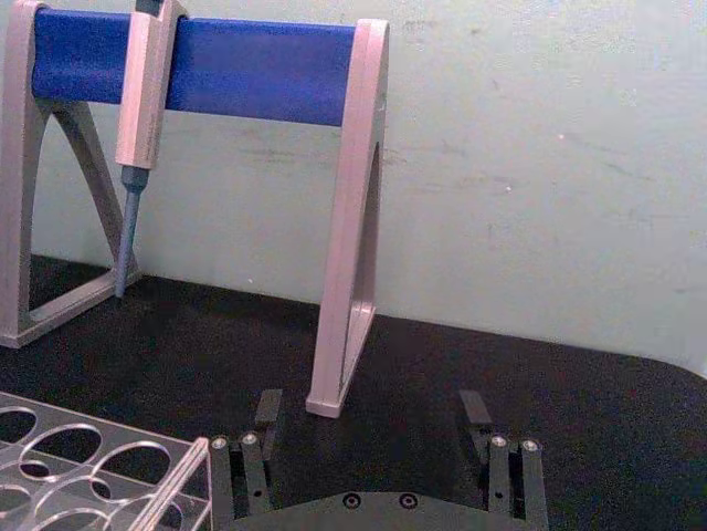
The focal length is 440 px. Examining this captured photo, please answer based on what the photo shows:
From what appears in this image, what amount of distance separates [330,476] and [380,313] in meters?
0.226

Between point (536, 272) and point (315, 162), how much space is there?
0.818 feet

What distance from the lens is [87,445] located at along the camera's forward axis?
0.919ft

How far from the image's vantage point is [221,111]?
31.5 centimetres

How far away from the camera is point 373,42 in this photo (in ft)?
0.929

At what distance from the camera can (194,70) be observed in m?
0.314

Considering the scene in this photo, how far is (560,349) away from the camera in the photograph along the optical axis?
44.0cm

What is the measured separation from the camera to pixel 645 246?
0.408 meters

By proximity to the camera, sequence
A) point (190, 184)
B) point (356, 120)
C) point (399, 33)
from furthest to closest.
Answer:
1. point (190, 184)
2. point (399, 33)
3. point (356, 120)

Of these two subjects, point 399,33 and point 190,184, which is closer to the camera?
point 399,33

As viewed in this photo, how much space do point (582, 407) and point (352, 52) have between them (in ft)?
1.077

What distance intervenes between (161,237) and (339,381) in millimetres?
310

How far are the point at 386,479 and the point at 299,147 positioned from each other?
314mm

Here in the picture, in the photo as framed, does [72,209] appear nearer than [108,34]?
No

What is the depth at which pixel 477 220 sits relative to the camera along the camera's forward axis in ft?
1.407

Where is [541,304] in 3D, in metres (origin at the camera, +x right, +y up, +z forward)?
(0.196, -0.040, 0.445)

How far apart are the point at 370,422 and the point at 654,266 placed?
31.2 centimetres

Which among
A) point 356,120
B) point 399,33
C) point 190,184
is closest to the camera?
point 356,120

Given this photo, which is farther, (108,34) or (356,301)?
(356,301)

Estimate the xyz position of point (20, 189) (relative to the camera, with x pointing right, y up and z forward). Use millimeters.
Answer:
(-265, 61, 346)

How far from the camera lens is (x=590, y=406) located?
35.9cm

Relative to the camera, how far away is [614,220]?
405 millimetres

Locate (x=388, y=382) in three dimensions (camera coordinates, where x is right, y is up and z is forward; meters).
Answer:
(0.032, -0.098, 0.368)
